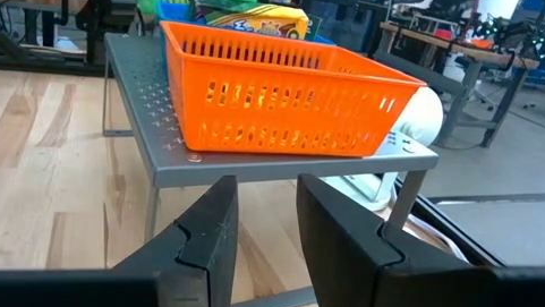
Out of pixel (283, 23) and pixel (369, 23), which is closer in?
pixel (283, 23)
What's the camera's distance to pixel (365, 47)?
4861 mm
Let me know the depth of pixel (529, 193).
2848 mm
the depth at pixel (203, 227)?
72 mm
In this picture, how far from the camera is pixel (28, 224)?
311 mm
